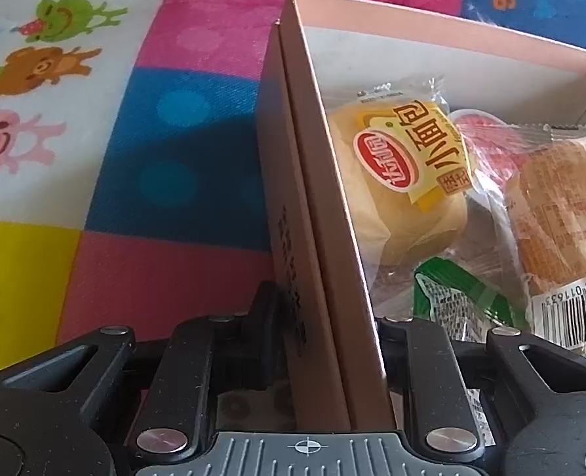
Answer this for the image: pixel (162, 61) closer to the camera than pixel (234, 244)?
no
Does pixel (537, 258) or pixel (324, 40) sit farther from the camera?
Looks like pixel (324, 40).
Distance, pixel (537, 258) to pixel (162, 61)?
Just about 0.193 metres.
distance from pixel (140, 96) to pixel (316, 125)?
About 0.123 metres apart.
